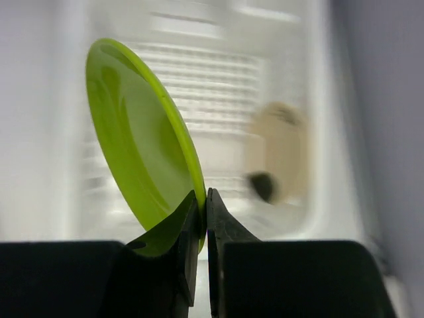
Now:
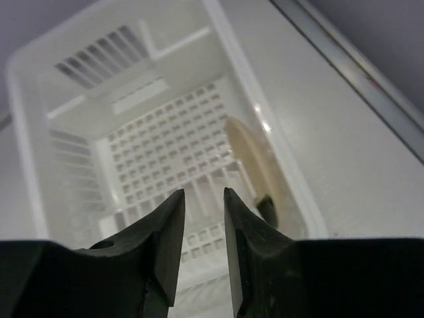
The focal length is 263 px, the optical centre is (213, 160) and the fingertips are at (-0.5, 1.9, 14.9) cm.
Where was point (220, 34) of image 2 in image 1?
[310, 33]
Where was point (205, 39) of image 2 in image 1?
[279, 23]
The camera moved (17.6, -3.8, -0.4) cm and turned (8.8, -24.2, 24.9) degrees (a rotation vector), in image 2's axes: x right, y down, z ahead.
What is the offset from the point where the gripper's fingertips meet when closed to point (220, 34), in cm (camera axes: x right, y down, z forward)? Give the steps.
Same point in image 1: (310, 33)
Lens distortion: small
With the camera's turn undone = (310, 33) rotated by (-8.8, 24.2, -24.9) degrees = (377, -1)
Parallax in x = 377 - 220 = 157 px
Pixels from centre = 377 - 213 = 164 px
Depth = (focal length × move right - pixels from centre × move ahead) / parallax = (263 × 17.6 - 164 × (-0.4)) / 157 = (4628.8 - (-65.6)) / 157 = 4694.4 / 157 = 29.9 cm
Right of the camera ≈ 0.9 cm
Down from the camera ≈ -14.5 cm
From the fingertips = (right, down, depth) - fingertips = (0.9, -14.5, 29.9) - (-0.5, 1.9, 14.9) = (1.4, -16.4, 15.0) cm
Between the fingers? no
